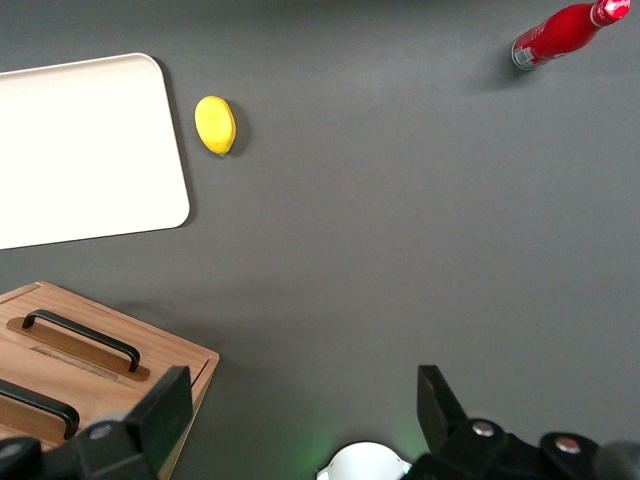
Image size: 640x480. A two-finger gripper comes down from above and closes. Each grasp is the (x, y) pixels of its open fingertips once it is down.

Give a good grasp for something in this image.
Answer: [[192, 131], [246, 124]]

